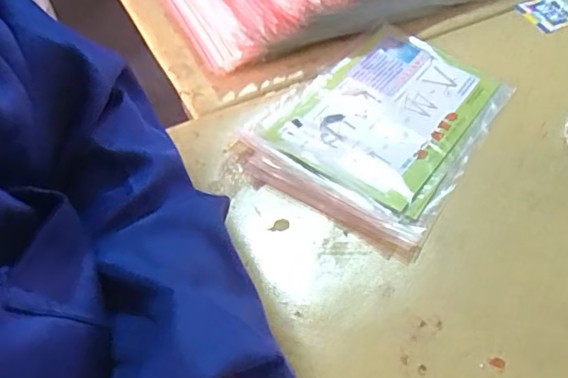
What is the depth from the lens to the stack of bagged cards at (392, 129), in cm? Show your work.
Opposite edges: (247, 124), (431, 224)
Actual size across the line of sight ≈ 19.5 cm
Apparent size = √((431 - 247)² + (224 - 124)²) = 209 px
Focal length ≈ 520 px
Distance from the camera = focal length × actual size / apparent size = 520 × 19.5 / 209 = 48.5 cm
